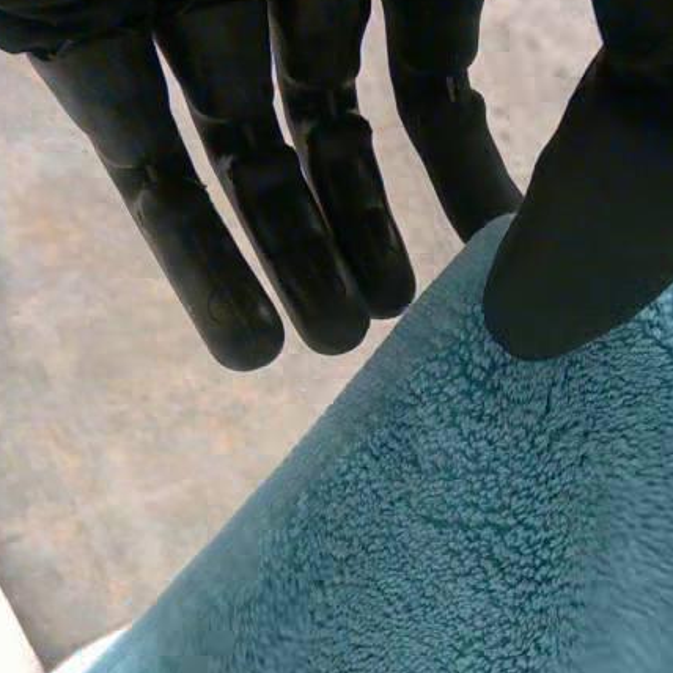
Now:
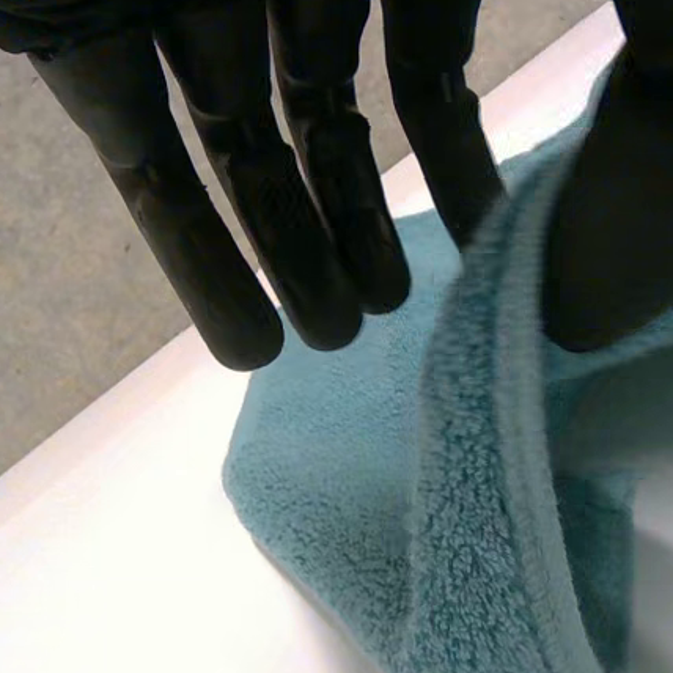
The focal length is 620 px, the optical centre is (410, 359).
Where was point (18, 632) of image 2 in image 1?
out of view
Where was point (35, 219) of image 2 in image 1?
[265, 402]
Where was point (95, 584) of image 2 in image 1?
out of view
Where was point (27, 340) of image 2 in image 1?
[222, 500]
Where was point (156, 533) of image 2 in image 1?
out of view
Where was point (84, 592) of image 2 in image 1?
out of view
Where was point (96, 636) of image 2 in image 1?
out of view
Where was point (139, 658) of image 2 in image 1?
out of view
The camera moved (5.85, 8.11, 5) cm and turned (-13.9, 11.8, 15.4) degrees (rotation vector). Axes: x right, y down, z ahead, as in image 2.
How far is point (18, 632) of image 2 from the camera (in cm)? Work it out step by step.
In image 1: out of view, so can't triangulate
Depth ≈ 34.9 cm
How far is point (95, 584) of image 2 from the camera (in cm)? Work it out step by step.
In image 1: out of view, so can't triangulate
Depth ≈ 34.7 cm
